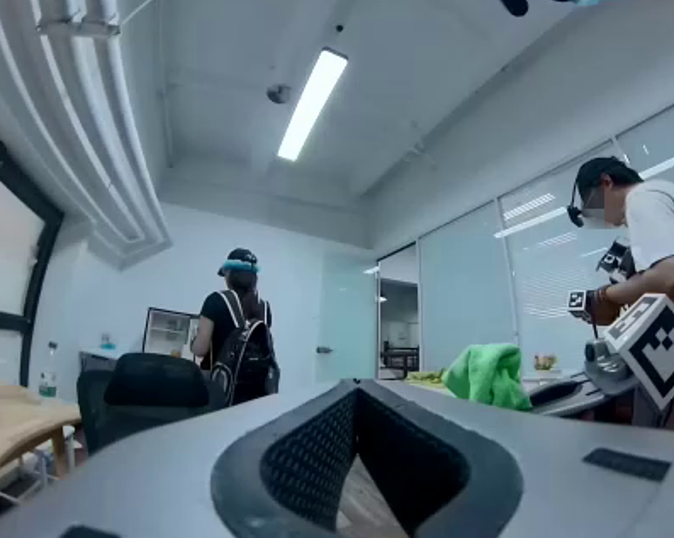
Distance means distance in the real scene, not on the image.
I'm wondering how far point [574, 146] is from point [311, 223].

Approx. 2.97 m.

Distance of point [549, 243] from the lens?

Approx. 1.50 m.

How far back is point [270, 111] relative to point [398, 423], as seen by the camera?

Approx. 2.22 m.

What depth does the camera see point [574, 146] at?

Approx. 1.31 m.

